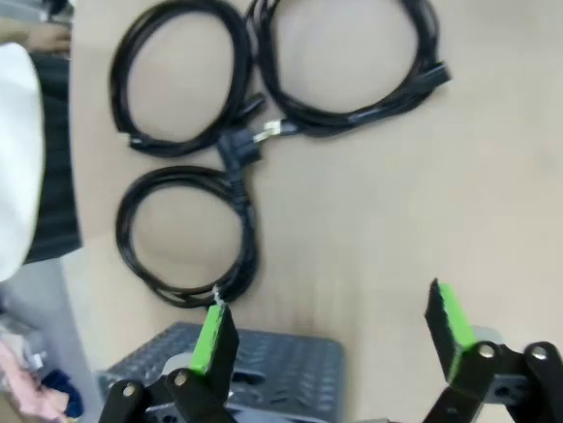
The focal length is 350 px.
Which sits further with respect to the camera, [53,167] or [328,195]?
[53,167]

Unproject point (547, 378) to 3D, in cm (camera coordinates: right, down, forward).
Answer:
(7.5, 4.6, 6.9)

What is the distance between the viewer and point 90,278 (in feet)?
1.314

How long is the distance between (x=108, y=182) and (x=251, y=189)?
0.575 feet

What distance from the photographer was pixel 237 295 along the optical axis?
1.054ft

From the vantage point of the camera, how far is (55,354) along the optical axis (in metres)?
1.856

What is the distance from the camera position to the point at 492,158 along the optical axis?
0.875 ft

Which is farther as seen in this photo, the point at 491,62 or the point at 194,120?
the point at 194,120

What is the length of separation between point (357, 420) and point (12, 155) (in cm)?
50.1

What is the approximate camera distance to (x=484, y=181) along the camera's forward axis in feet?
0.892

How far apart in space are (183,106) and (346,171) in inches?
6.70

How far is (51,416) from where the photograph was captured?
72.10 inches

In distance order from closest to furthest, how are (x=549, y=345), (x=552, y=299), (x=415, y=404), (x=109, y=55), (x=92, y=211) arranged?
(x=549, y=345)
(x=552, y=299)
(x=415, y=404)
(x=109, y=55)
(x=92, y=211)

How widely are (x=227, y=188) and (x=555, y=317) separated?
357mm

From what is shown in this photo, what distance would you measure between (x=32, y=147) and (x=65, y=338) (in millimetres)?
1969

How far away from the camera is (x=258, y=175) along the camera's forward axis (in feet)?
1.056

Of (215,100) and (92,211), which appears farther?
(92,211)

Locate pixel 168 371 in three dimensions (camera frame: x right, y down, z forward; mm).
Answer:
(-36, 51, 100)

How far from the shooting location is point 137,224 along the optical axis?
0.366m

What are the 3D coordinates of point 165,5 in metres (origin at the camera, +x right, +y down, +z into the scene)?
(-0.116, -0.209, 0.300)

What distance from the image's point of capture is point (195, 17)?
311mm

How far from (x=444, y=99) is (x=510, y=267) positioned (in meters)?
0.164

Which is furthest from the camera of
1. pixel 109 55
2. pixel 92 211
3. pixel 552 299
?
pixel 92 211
